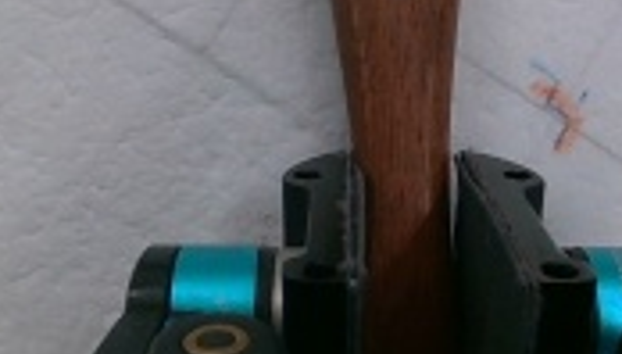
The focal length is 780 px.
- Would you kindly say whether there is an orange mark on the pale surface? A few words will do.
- Yes, there is one.
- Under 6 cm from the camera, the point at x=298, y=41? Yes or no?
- No
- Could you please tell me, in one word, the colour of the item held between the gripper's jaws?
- Brown
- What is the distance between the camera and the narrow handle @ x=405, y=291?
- 9.1 cm
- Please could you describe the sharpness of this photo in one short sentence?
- The photo is somewhat soft and slightly blurry.
